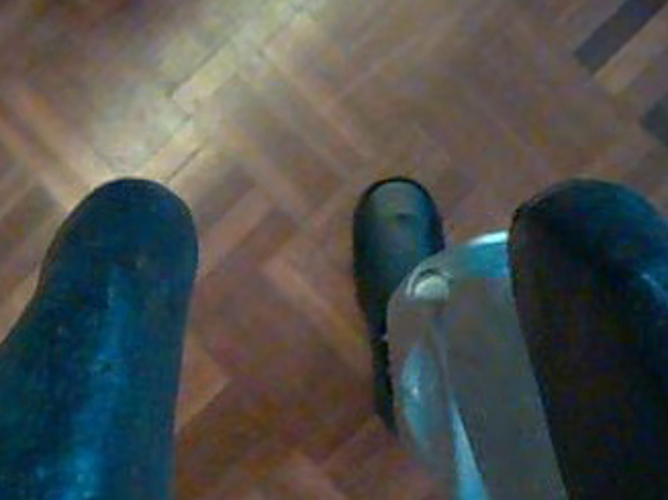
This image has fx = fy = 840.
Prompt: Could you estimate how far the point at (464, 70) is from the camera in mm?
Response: Depth: 644 mm.

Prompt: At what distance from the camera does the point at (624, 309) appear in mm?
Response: 77 mm, roughly.

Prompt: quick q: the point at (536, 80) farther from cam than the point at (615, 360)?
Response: yes

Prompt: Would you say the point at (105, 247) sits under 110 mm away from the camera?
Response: yes

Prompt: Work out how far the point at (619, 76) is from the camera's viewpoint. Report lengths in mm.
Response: It's about 645 mm away.

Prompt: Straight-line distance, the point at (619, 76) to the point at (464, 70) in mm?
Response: Roughly 121 mm in a straight line.

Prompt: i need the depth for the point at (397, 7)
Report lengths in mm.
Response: The point at (397, 7) sits about 640 mm away.

